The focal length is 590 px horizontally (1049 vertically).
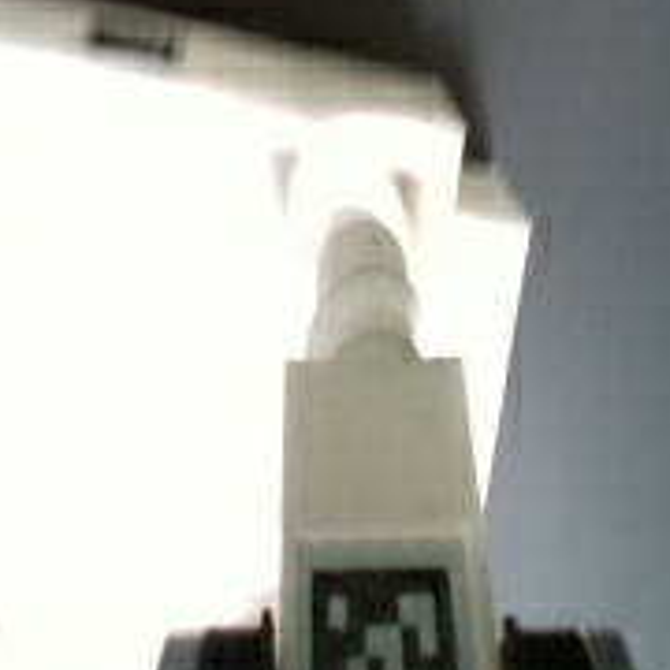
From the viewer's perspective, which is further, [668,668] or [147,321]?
[668,668]

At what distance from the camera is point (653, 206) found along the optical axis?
0.188 meters

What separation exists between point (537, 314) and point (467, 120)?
0.154 ft

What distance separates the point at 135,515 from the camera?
197 millimetres

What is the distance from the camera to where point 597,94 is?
17.6 centimetres

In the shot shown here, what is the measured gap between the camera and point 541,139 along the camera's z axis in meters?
0.179

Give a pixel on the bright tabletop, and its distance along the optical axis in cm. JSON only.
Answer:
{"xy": [113, 321], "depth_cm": 17.8}

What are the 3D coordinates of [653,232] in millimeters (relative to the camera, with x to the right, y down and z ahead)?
(104, -19, 190)

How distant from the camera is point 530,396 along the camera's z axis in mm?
203

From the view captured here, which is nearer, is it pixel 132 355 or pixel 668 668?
pixel 132 355

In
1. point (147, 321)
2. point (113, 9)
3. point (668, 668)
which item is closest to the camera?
point (113, 9)

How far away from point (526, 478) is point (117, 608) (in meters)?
0.147

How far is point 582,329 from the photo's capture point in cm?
19.8

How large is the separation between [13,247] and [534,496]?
0.579 feet

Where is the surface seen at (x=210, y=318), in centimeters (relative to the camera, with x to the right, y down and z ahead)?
(-3.8, -0.3, 18.0)

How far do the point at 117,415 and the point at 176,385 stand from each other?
0.064ft

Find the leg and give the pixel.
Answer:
[381, 470]

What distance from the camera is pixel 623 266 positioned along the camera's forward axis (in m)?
0.193

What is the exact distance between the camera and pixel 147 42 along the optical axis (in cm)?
14.8
